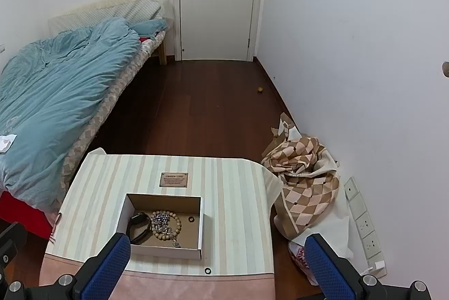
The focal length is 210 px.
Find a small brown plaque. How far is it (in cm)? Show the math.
Location: (170, 179)
Edges: (160, 180), (187, 180)
Size in pixels = 187 - 160 = 27 px
Physical size ≈ 7.5 cm
Depth = focal length · physical size / size in pixels = 210 · 7.5 / 27 = 58.3 cm
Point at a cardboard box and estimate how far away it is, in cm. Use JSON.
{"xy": [185, 207], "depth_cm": 47.9}
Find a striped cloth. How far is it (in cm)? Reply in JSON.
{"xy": [238, 191], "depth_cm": 55.0}
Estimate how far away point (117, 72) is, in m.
0.898
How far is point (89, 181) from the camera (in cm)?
54.5
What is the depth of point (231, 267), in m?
0.422
